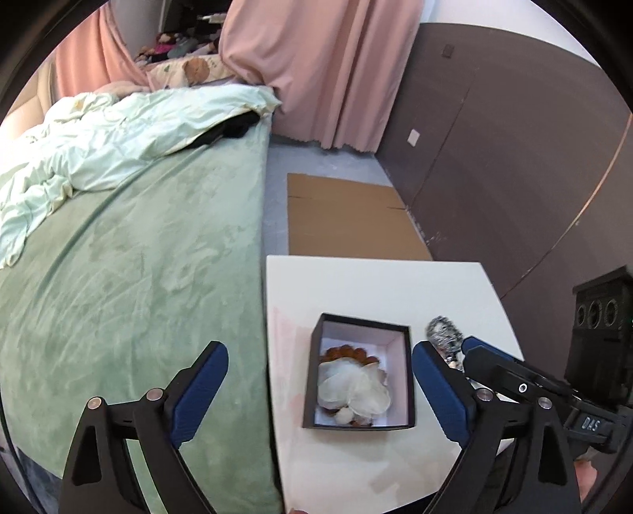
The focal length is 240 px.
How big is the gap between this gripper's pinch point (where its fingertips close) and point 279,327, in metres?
0.169

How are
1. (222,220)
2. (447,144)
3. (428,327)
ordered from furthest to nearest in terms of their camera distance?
(447,144), (222,220), (428,327)

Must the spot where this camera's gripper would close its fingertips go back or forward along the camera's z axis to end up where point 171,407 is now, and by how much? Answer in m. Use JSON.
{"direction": "back", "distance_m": 0.069}

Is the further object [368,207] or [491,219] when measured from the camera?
[368,207]

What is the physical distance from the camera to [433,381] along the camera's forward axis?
0.085 meters

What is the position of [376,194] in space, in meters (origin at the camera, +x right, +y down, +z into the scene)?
(0.341, -0.477, 1.362)

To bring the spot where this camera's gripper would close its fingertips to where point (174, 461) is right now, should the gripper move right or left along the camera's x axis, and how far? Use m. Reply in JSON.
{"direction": "left", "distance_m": 0.038}

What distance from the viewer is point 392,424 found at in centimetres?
22.5

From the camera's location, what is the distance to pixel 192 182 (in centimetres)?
43.5

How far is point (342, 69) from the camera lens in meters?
1.054

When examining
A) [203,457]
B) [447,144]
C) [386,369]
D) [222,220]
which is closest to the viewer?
[203,457]

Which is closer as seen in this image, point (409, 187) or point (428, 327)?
point (428, 327)

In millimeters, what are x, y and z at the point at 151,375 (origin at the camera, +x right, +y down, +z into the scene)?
(-192, 116, 214)

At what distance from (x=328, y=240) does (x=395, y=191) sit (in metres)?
0.701

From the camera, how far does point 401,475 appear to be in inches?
7.76

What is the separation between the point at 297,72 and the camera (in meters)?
1.077

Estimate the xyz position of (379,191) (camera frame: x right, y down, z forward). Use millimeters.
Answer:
(371, -503, 1389)

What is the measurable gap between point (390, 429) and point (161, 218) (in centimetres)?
46.1

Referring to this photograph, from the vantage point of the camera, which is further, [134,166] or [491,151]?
[491,151]

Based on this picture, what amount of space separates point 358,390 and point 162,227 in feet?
1.259

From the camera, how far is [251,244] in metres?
0.370

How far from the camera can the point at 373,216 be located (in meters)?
1.214

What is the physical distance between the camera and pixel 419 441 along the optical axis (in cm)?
22.7

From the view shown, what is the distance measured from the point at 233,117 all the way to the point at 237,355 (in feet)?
2.111

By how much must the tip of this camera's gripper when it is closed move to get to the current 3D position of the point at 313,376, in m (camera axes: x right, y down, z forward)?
(-0.004, 0.062, 0.086)

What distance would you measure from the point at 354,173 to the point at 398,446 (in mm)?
1526

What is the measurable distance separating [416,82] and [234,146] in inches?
50.22
